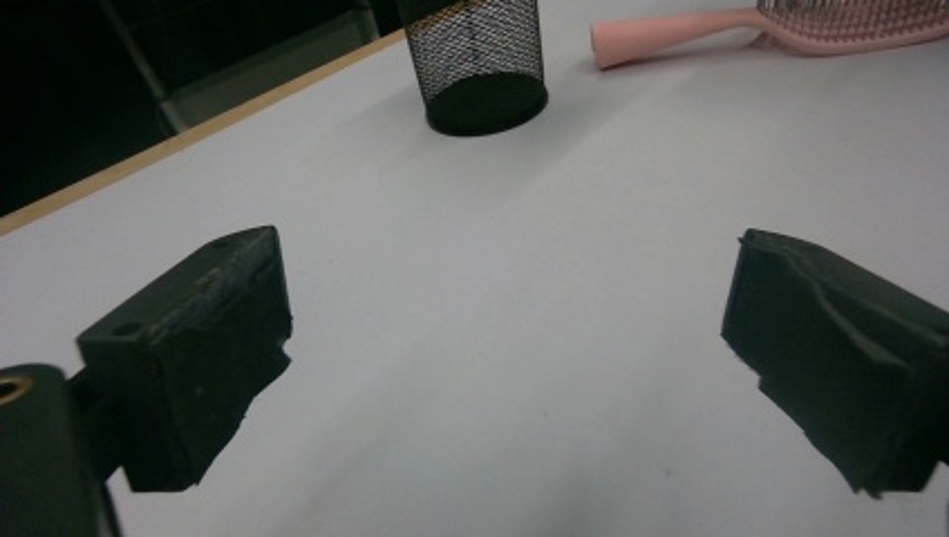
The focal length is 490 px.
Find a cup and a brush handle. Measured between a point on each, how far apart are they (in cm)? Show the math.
Cup: at (473, 36), depth: about 27.8 cm
Brush handle: at (630, 39), depth: about 32.1 cm
Offset in the image plane: about 10.6 cm
Depth offset = 32.1 - 27.8 = 4.3 cm
Distance = sqrt(offset in the image plane^2 + depth offset^2) = sqrt(10.6^2 + 4.3^2) = 11.4 cm
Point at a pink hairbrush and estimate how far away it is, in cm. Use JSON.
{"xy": [818, 27], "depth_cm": 30.3}
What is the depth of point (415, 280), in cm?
21.4
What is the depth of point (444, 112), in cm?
31.2
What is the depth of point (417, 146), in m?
0.308
